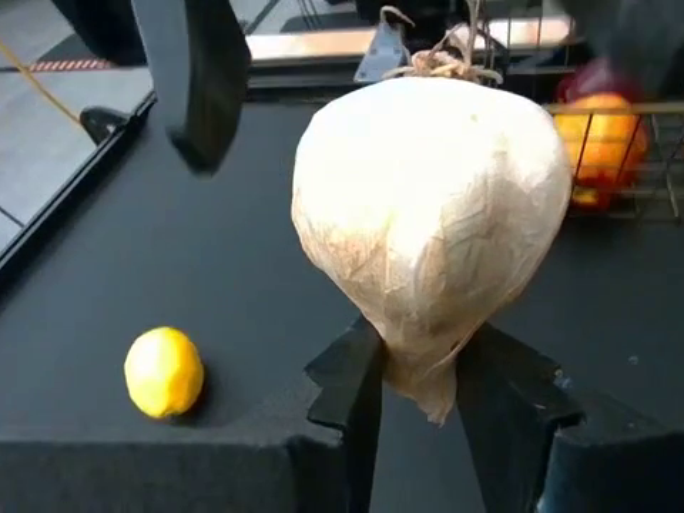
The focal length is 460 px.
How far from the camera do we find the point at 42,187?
2.25 metres

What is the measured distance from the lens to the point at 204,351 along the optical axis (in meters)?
0.37

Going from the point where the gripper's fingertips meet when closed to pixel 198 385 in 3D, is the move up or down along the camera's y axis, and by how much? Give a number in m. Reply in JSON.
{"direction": "down", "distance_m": 0.071}

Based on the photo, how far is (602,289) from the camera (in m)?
0.33

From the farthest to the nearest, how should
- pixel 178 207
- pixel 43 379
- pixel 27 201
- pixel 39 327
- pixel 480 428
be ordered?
pixel 27 201
pixel 178 207
pixel 39 327
pixel 43 379
pixel 480 428

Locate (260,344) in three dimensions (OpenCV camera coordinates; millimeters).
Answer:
(-63, 69, 367)

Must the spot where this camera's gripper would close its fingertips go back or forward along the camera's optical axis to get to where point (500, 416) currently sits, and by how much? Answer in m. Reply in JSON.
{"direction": "back", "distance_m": 0.034}

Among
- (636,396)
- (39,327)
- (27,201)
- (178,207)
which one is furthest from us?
(27,201)

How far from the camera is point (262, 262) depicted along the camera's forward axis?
0.42 metres

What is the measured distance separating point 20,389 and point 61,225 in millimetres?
200

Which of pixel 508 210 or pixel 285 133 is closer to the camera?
pixel 508 210

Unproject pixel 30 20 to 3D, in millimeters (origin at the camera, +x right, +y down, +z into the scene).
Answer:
(-2497, -1899, 3888)

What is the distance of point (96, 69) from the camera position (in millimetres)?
3001

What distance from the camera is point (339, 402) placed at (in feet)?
0.21

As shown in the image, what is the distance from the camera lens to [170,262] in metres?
0.45

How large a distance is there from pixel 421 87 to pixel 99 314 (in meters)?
0.43

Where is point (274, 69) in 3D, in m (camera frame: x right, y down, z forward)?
(-0.089, -0.251, 0.627)

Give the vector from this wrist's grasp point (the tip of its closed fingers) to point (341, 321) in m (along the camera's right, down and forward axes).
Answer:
(-0.018, 0.030, 0.253)

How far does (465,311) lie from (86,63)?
3.68m

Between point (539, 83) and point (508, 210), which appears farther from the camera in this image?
point (539, 83)

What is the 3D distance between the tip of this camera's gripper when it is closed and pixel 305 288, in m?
0.29

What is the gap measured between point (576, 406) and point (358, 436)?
0.03 metres

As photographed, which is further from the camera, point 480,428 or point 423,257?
point 480,428

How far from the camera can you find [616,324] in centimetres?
30.8

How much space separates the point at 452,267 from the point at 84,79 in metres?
3.52

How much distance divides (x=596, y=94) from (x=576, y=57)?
0.278 ft

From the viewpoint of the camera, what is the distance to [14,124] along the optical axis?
273.9 cm
